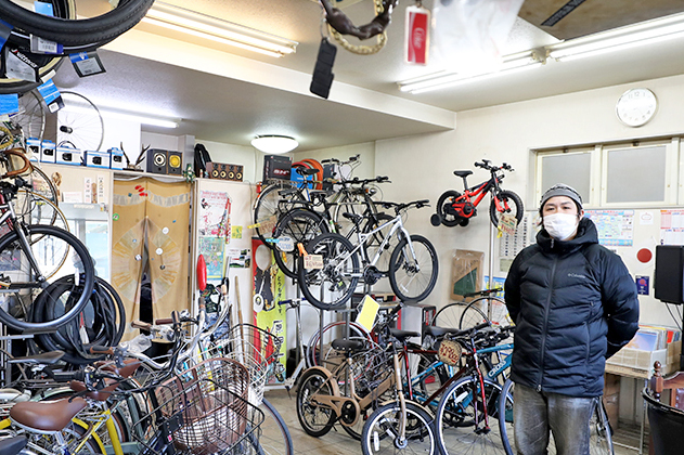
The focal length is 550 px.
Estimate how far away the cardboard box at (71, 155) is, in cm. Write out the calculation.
Edges: (55, 155), (83, 157)
True size ≈ 22.5 cm
Apparent size = √((83 − 55)² + (157 − 155)²) = 28 px
Distance = focal length × true size / apparent size = 550 × 22.5 / 28 = 442.0 cm
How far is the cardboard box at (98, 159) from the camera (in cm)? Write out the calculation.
Edges: (83, 158), (110, 160)
True size ≈ 22.4 cm
Apparent size = √((110 − 83)² + (160 − 158)²) = 27 px
Distance = focal length × true size / apparent size = 550 × 22.4 / 27 = 456.3 cm
